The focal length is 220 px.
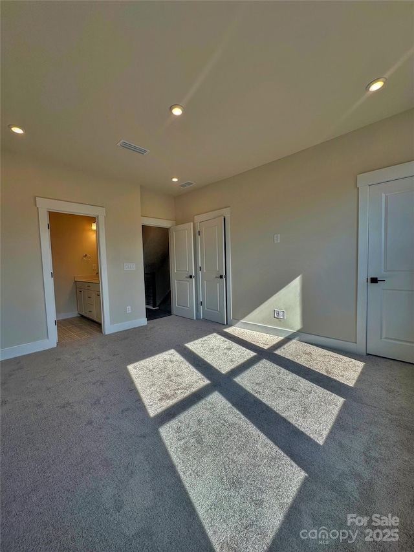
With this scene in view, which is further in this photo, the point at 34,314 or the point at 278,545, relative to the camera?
the point at 34,314

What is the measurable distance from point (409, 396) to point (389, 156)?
8.18ft

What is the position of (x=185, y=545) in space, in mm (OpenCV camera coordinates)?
(-95, 1184, 963)

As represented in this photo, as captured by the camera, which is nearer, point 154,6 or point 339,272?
point 154,6

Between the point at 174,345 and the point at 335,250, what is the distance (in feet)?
8.53

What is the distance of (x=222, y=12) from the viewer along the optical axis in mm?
1378

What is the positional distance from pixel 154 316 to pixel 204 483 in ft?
13.8

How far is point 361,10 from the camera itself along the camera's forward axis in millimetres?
1395

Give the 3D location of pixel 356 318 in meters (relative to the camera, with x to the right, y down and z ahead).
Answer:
(1.89, 0.53, 2.78)

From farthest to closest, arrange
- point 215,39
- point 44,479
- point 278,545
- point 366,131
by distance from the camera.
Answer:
point 366,131
point 215,39
point 44,479
point 278,545

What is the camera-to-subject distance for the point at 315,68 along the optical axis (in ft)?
5.89

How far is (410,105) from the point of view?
2.28 meters

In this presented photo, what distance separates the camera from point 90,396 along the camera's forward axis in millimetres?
2082

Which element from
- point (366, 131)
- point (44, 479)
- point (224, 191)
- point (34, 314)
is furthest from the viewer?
point (224, 191)

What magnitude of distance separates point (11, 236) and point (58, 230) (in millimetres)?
2270

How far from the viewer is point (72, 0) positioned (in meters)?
1.29

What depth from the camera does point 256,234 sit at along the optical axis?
3715 millimetres

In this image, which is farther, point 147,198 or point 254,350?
point 147,198

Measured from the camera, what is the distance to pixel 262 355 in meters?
2.83

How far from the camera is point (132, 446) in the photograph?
149 centimetres

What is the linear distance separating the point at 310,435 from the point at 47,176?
4402 millimetres

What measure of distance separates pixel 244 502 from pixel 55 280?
5.41m

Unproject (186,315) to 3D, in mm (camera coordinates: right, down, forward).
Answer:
(-461, 894, 4969)
